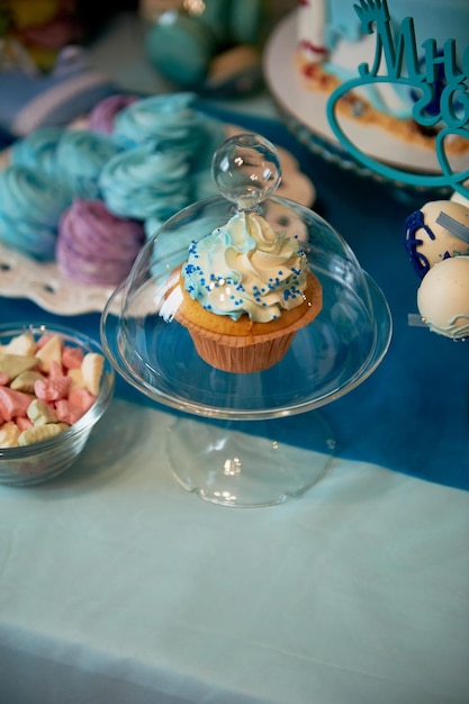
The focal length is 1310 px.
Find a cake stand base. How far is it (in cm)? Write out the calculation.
Pixel: (247, 459)
Opposite edges: (169, 459), (331, 461)
Size in the image = sqrt((331 - 169)^2 + (461 - 459)^2) = 162 px
Actual size: about 9.1 cm
Depth = focal length * actual size / size in the image = 1310 * 9.1 / 162 = 73.6 cm
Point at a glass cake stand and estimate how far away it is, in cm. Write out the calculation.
Pixel: (250, 398)
Opposite edges: (246, 135), (246, 506)
Size in the image = 506 - 135 = 371 px
Actual size: about 20.5 cm
Depth = focal length * actual size / size in the image = 1310 * 20.5 / 371 = 72.4 cm
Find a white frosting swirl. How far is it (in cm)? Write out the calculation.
Pixel: (246, 270)
Opposite edges: (183, 265), (305, 274)
Size in the image = sqrt((305 - 183)^2 + (274 - 265)^2) = 122 px
Actual size: about 6.2 cm
Depth = focal length * actual size / size in the image = 1310 * 6.2 / 122 = 66.6 cm
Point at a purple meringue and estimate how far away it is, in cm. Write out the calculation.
Pixel: (97, 243)
Opposite edges: (60, 224), (133, 262)
Size in the image = sqrt((133 - 60)^2 + (262 - 224)^2) = 82 px
Actual size: about 5.1 cm
Depth = focal length * actual size / size in the image = 1310 * 5.1 / 82 = 81.5 cm
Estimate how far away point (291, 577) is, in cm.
67.7
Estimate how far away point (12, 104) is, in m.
0.985
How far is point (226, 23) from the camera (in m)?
1.077
